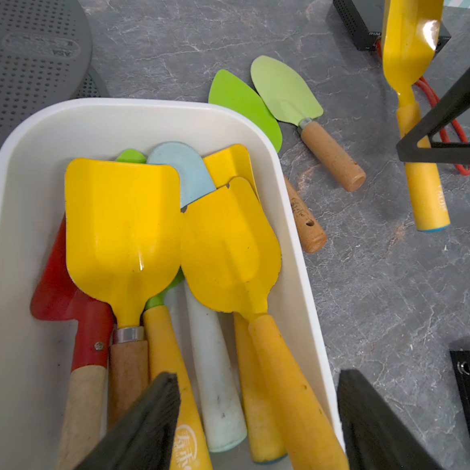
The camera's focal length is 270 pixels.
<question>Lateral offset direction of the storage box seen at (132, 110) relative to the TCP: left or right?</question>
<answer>left</answer>
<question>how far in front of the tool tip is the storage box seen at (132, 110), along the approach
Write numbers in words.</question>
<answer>one hundred twenty-nine millimetres</answer>
